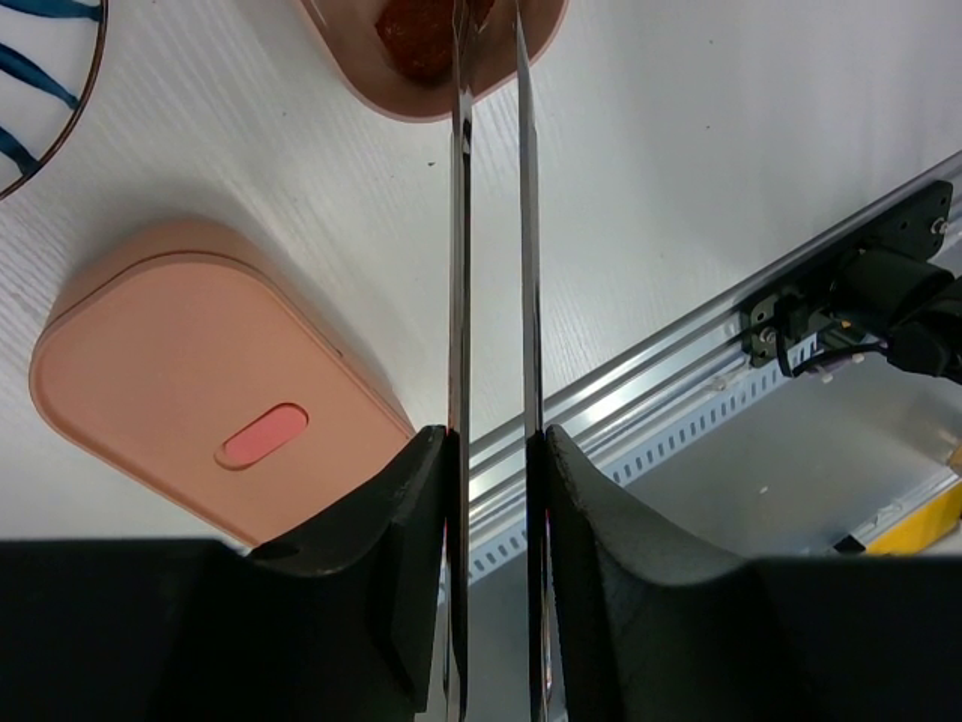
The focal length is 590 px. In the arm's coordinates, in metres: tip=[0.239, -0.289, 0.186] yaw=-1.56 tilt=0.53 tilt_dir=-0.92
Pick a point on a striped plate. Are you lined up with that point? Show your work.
Striped plate: pixel (51, 38)
Where the gripper would land: (343, 227)
Error right in the picture ~ -0.090 m
Error up in the picture ~ 0.085 m
Picture right, in the arm's axes = (cos(yaw), sin(yaw)) = (cos(-1.56), sin(-1.56)) = (0.011, -1.000)
Picture up, in the arm's axes = (-sin(yaw), cos(yaw)) = (1.000, 0.011)
Move = error right * picture right + error up * picture up = -0.090 * (0.011, -1.000) + 0.085 * (1.000, 0.011) = (0.084, 0.091) m
Target = tip + move = (0.239, -0.289) + (0.084, 0.091) = (0.323, -0.198) m
Length of the move = sqrt(0.084**2 + 0.091**2) = 0.124 m
Lined up (within 0.02 m)? 0.124 >= 0.02, so no
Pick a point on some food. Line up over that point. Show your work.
Food: pixel (415, 33)
Where the gripper would land: (343, 227)
Error right in the picture ~ 0.038 m
Error up in the picture ~ 0.082 m
Picture right, in the arm's axes = (cos(yaw), sin(yaw)) = (cos(-1.56), sin(-1.56)) = (0.011, -1.000)
Picture up, in the arm's axes = (-sin(yaw), cos(yaw)) = (1.000, 0.011)
Move = error right * picture right + error up * picture up = 0.038 * (0.011, -1.000) + 0.082 * (1.000, 0.011) = (0.082, -0.037) m
Target = tip + move = (0.239, -0.289) + (0.082, -0.037) = (0.321, -0.326) m
Length of the move = sqrt(0.082**2 + (-0.037)**2) = 0.090 m
Lined up before the move (within 0.02 m)? 0.090 >= 0.02, so no
